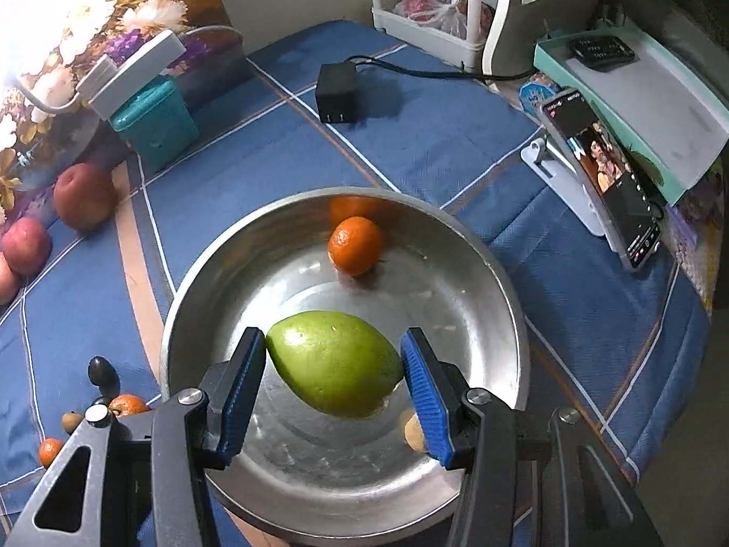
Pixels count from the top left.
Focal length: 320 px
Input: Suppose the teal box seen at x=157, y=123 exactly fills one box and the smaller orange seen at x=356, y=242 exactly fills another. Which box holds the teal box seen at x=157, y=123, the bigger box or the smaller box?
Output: the bigger box
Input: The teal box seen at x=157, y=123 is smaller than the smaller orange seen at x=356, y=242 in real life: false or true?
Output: false
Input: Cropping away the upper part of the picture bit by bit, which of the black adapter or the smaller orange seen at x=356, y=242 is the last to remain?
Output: the smaller orange
